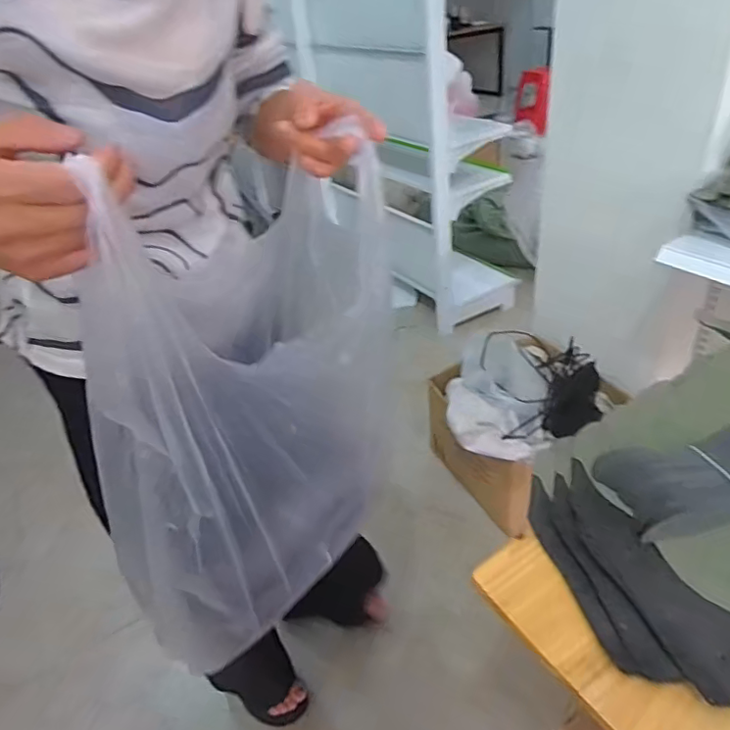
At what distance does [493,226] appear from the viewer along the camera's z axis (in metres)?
2.71

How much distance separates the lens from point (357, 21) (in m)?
2.50

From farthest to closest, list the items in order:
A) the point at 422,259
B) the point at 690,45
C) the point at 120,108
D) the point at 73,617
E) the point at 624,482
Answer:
the point at 422,259 → the point at 73,617 → the point at 690,45 → the point at 624,482 → the point at 120,108

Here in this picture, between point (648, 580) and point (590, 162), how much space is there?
135.8 cm

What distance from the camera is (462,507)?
157.4 centimetres

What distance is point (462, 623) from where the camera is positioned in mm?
1398

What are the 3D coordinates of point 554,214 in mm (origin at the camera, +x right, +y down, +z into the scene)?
(593, -474, 1680)

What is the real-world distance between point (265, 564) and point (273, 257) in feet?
0.99

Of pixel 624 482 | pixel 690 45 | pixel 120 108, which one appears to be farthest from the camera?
pixel 690 45

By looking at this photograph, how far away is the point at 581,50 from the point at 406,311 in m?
1.29

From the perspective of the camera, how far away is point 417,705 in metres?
1.35

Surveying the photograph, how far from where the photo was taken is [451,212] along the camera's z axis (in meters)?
2.08

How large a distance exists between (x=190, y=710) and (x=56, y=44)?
1.35 meters

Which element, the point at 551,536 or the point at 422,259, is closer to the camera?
the point at 551,536

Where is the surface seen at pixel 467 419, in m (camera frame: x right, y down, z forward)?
(0.248, 0.130, 1.322)

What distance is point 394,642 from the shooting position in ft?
4.70

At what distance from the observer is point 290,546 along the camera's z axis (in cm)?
56.2

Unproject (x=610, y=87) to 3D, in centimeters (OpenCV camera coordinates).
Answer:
(66.9, -75.4, 143.1)

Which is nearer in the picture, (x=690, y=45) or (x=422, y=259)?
(x=690, y=45)

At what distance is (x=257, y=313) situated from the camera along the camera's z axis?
0.60 meters

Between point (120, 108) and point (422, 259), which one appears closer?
point (120, 108)

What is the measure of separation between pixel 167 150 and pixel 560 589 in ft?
1.95

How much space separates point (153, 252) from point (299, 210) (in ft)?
0.59
